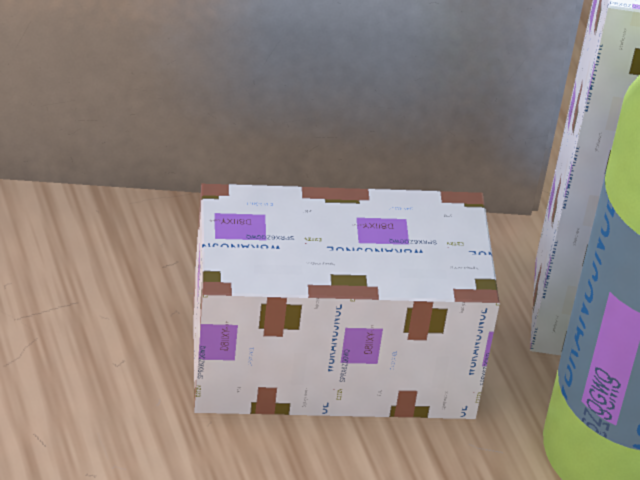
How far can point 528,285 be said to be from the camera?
3.265 ft

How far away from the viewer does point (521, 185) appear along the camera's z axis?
3.337 feet

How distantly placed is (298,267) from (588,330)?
12.3cm

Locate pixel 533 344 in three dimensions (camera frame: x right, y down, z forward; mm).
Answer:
(96, 47, 960)

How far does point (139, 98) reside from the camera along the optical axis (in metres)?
0.981

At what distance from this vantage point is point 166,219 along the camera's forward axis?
100.6 cm

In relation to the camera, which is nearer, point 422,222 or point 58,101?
point 422,222

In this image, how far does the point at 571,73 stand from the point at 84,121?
27.2 cm

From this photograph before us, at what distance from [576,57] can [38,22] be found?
12.33 inches

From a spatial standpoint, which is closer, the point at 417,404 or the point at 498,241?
the point at 417,404

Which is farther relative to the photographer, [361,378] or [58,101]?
[58,101]

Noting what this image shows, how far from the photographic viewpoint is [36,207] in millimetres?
1004

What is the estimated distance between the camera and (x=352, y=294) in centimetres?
87.6

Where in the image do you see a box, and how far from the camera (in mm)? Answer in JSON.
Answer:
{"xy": [342, 302], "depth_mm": 876}

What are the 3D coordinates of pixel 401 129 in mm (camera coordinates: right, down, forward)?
(38, -52, 993)

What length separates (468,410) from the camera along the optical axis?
92.6 cm

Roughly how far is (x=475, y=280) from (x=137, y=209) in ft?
0.644

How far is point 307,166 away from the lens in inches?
39.74
